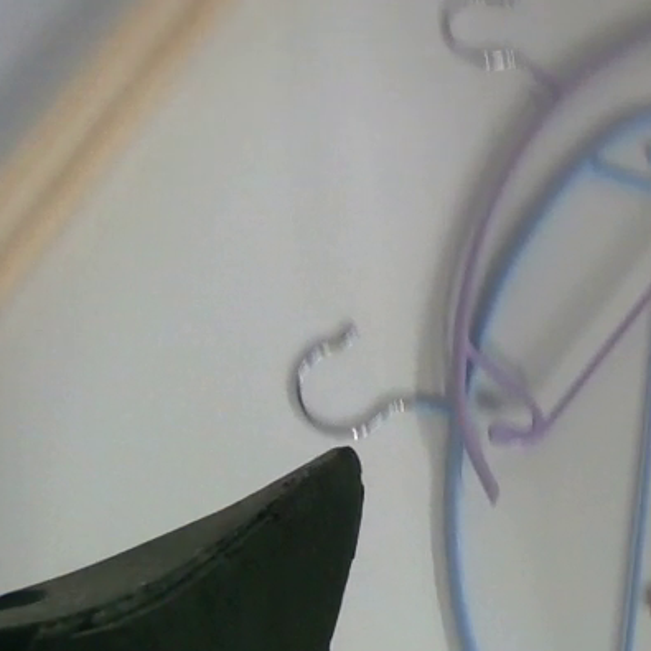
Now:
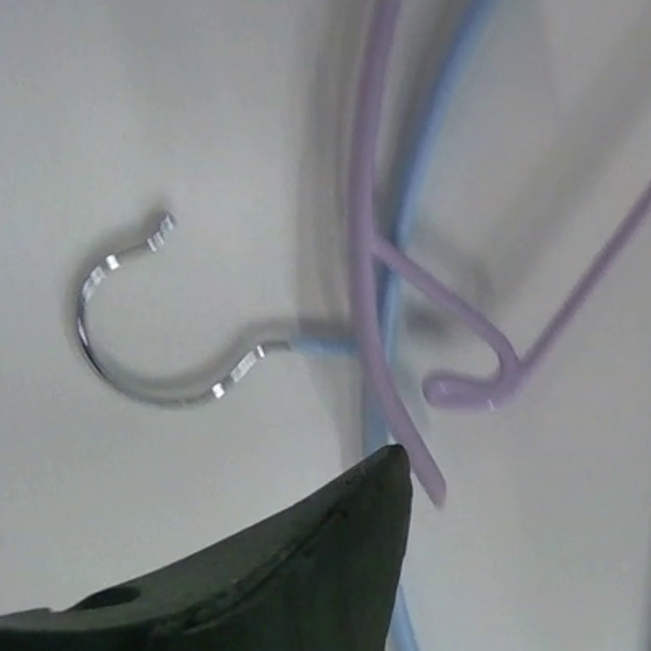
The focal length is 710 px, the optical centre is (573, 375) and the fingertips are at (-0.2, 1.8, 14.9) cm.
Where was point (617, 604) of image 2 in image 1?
[599, 594]
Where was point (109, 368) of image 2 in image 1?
[310, 412]
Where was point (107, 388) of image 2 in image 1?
[307, 425]
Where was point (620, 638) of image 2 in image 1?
[602, 620]
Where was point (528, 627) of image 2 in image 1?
[542, 603]
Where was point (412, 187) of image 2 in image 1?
[490, 317]
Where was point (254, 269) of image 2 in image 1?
[394, 362]
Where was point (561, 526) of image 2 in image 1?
[565, 532]
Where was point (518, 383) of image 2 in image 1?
[543, 434]
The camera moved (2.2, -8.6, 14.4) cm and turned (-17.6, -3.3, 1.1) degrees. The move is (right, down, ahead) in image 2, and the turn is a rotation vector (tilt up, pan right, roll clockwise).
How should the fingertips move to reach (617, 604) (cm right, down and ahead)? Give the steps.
Match in image 1: (599, 594)
Lens distortion: small
Without the rotation = (599, 594) rotated by (17.6, 3.3, -1.1) degrees = (640, 369)
Parallax in y = 369 - 604 = -235 px
Pixels from centre = 369 - 375 = -6 px
Depth = (focal length · move down - pixels from centre · move ahead) / parallax = (710 · (-8.6) - (-6) · 14.4) / (-235) = (-6106 - (-86.4)) / (-235) = -6019.6 / (-235) = 25.6 cm
Right of the camera = (x - centre x) · depth / focal length = (617 - 573) · 25.6 / 710 = 1.6 cm
Down from the camera = (y - centre y) · depth / focal length = (604 - 375) · 25.6 / 710 = 8.3 cm
Offset = (right, down, depth) - fingertips = (1.6, 8.3, 25.6) - (-0.2, 1.8, 14.9) = (1.8, 6.5, 10.7) cm
Would the fingertips close on that exact spot? no
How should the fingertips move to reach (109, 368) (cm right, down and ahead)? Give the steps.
Match in image 1: (310, 412)
Lens distortion: small
Without the rotation = (310, 412) rotated by (17.6, 3.3, -1.1) degrees = (347, 196)
Parallax in x = 347 - 109 = 238 px
Pixels from centre = 347 - 573 = -226 px
Depth = (focal length · move right - pixels from centre · move ahead) / parallax = (710 · 2.2 - (-226) · 14.4) / 238 = (1562 - (-3254.4)) / 238 = 4816.4 / 238 = 20.2 cm
Right of the camera = (x - centre x) · depth / focal length = (109 - 573) · 20.2 / 710 = -13.2 cm
Down from the camera = (y - centre y) · depth / focal length = (368 - 375) · 20.2 / 710 = -0.2 cm
Offset = (right, down, depth) - fingertips = (-13.2, -0.2, 20.2) - (-0.2, 1.8, 14.9) = (-13.0, -2.0, 5.3) cm
Would the fingertips close on that exact spot? no
